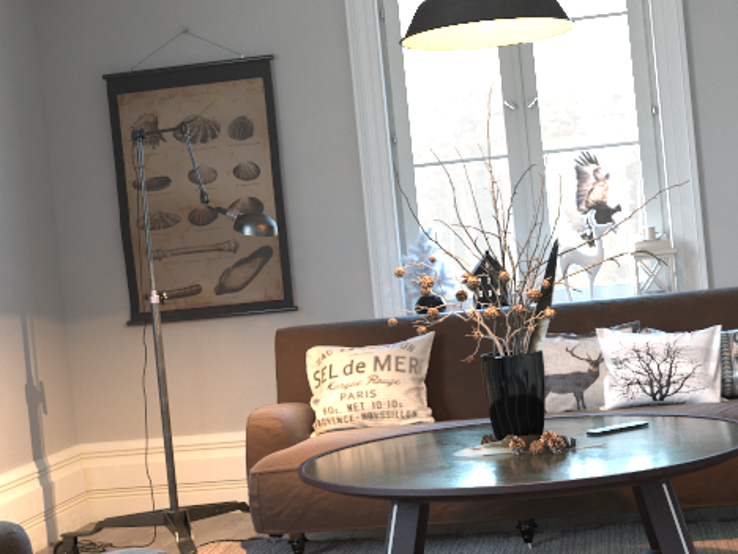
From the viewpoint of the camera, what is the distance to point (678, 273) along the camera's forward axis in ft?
19.5

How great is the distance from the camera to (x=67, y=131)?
6.38 metres

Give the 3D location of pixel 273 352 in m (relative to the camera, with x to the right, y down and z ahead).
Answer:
(-0.43, 0.34, 6.25)

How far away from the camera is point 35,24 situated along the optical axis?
6.38 m

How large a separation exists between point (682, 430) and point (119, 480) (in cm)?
312

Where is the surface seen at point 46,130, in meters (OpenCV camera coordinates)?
(-1.47, -0.67, 6.39)

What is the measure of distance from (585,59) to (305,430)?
2.06m

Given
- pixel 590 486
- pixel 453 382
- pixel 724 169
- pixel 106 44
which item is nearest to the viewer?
pixel 590 486

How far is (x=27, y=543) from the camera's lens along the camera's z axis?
125 inches

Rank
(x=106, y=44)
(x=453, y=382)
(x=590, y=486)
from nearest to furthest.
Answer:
(x=590, y=486), (x=453, y=382), (x=106, y=44)

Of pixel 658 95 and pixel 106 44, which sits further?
pixel 106 44

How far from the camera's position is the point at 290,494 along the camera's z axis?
4.88m

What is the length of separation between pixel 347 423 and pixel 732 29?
2.34 meters

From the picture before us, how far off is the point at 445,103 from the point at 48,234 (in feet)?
6.15

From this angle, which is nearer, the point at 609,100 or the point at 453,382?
the point at 453,382

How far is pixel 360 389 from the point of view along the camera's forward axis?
5.31m

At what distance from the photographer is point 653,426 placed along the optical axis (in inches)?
163

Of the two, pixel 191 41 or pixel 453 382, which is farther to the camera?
pixel 191 41

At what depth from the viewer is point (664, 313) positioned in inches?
211

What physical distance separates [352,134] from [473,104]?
1.80ft

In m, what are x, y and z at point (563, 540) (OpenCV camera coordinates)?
(0.69, 0.93, 4.94)

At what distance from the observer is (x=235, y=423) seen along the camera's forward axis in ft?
20.6

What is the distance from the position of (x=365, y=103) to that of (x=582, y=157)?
0.98m
